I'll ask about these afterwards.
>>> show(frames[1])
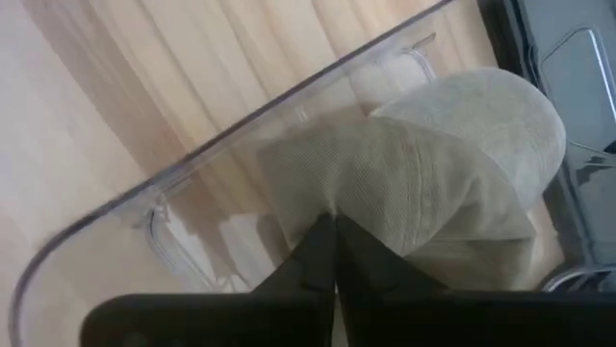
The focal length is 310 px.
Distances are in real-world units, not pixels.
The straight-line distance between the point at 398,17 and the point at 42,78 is 225 millimeters.
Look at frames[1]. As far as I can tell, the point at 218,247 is 199 millimeters from the camera.
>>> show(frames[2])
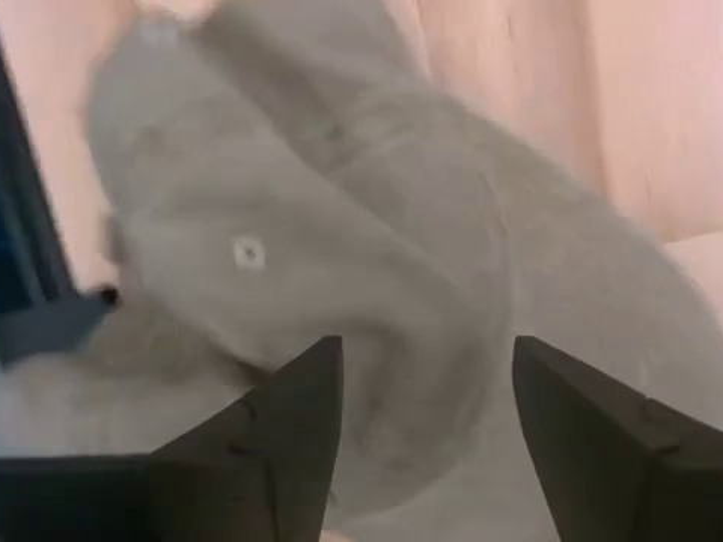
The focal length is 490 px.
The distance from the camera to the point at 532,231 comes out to 162 millimeters.
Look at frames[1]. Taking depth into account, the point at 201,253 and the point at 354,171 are 119 millimeters apart.
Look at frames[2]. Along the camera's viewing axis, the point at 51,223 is 207 millimeters out.
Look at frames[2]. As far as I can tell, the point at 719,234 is 151 millimeters from the camera.
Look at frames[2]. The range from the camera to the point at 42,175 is 204 millimeters.
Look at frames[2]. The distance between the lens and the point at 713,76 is 144 millimeters.
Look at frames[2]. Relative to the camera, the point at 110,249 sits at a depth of 202 millimeters.
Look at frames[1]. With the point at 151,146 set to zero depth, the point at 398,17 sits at 46 millimeters.
